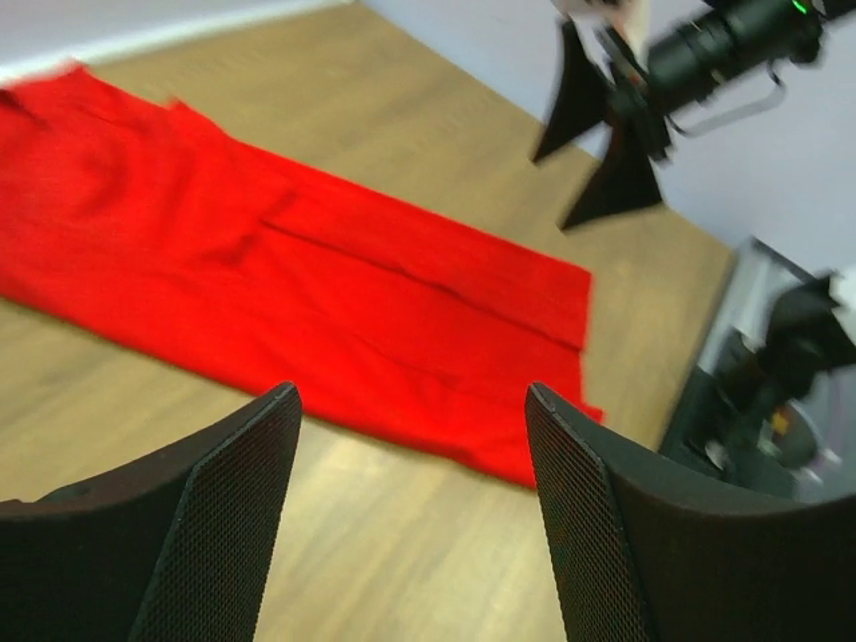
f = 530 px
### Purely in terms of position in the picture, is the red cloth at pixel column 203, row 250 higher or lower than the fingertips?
Higher

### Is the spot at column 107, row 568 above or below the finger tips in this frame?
Below

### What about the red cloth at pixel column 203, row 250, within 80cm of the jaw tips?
Yep

